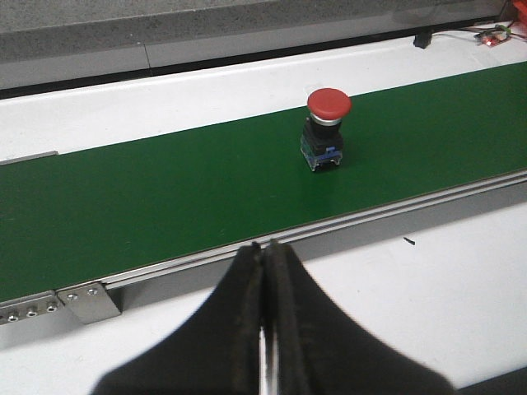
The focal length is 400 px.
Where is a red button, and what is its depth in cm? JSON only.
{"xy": [328, 103], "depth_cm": 33.4}
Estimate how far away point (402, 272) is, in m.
0.400
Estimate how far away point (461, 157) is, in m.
0.402
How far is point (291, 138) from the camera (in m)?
0.420
